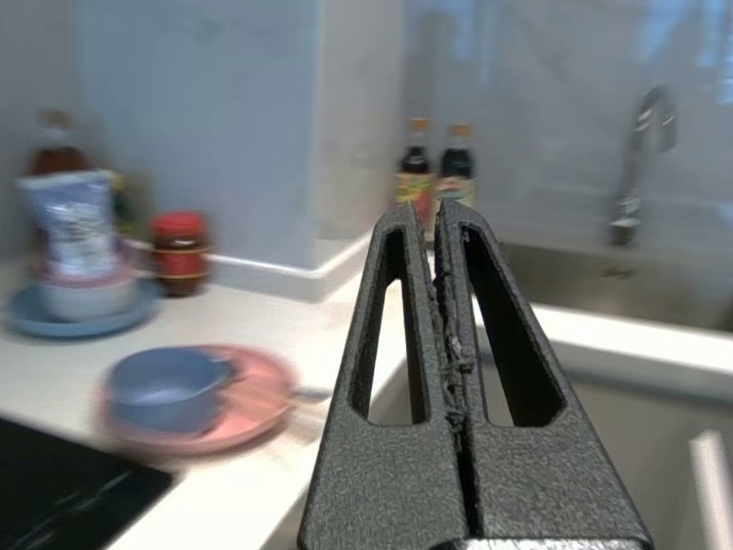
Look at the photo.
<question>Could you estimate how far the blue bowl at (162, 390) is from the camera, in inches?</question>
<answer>25 inches</answer>
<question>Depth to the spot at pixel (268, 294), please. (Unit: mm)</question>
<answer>985 millimetres</answer>
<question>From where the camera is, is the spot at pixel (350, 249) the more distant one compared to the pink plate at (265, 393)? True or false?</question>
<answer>True</answer>
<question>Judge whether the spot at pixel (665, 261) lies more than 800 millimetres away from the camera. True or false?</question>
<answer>True</answer>
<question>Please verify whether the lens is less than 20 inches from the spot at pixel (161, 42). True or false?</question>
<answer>False</answer>
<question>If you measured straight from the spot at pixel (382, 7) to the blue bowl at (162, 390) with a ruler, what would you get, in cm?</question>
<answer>69 centimetres</answer>
